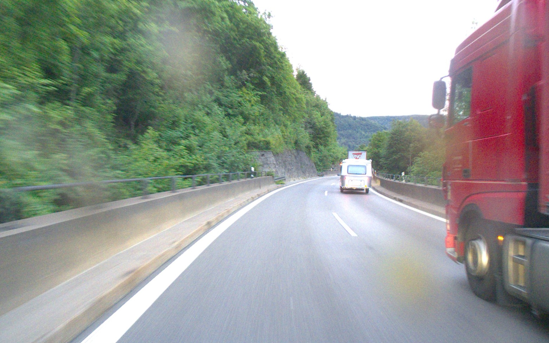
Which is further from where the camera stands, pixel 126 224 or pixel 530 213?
pixel 126 224

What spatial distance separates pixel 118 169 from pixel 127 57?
503 inches

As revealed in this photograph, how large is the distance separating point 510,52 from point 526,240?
1.98 m

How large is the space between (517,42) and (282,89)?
5323 centimetres

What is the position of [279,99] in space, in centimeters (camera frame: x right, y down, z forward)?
(74, -973, 6917)

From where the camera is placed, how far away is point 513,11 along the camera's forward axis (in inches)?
212

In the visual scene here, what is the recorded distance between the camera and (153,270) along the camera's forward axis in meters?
6.98

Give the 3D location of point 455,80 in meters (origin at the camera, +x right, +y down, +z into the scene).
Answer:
(2.31, -1.10, 6.15)

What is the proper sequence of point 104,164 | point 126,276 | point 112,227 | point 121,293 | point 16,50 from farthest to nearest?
point 104,164 > point 16,50 > point 112,227 > point 126,276 > point 121,293

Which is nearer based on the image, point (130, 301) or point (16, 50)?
point (130, 301)

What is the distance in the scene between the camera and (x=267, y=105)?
58222 millimetres

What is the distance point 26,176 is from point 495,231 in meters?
15.8

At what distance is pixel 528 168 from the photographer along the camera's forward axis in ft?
16.1

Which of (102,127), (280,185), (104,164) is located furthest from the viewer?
(280,185)

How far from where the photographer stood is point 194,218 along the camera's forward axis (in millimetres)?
13167

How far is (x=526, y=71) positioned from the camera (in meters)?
5.01

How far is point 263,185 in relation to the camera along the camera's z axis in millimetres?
33873

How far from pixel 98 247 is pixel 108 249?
16.7 inches

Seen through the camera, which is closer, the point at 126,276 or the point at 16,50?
the point at 126,276

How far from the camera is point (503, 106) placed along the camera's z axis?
18.0ft

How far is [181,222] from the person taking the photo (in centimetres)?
1211

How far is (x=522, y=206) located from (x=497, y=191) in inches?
24.2

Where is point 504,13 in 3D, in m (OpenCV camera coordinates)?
(2.70, -1.76, 5.63)
